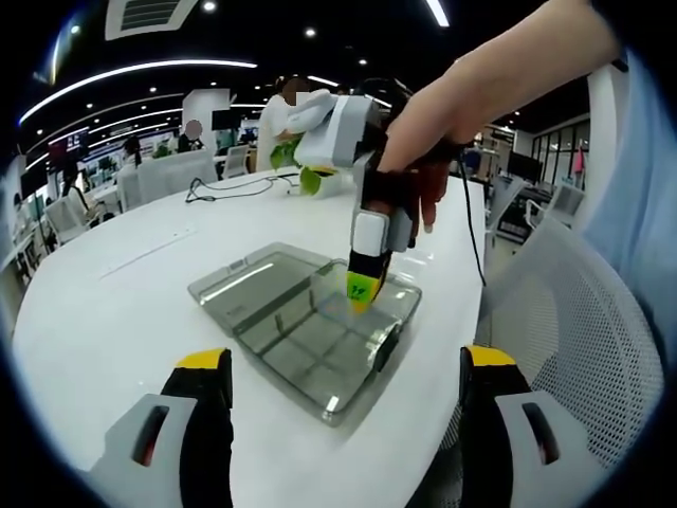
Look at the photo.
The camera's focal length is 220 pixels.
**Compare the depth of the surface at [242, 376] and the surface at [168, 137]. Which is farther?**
the surface at [168, 137]

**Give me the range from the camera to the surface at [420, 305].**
27.4 centimeters

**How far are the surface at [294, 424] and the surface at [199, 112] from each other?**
584.9 centimeters

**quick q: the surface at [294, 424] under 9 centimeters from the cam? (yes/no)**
no

